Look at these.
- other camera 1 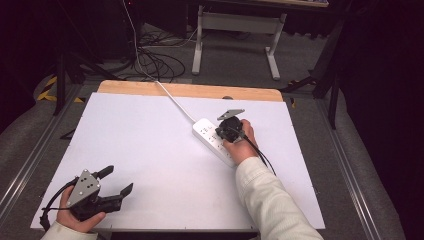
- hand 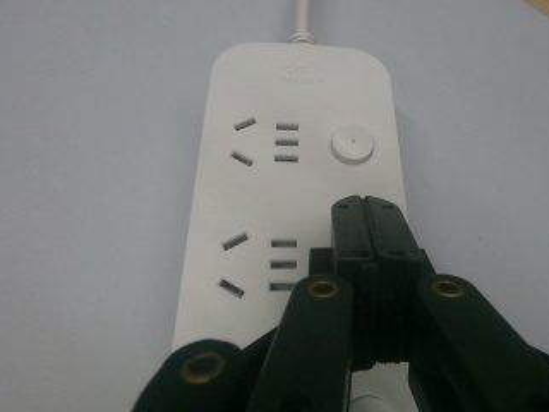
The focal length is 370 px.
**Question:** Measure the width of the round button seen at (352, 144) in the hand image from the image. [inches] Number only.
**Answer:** 0.6

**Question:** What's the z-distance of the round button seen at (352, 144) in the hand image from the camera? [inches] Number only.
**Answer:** 5.0

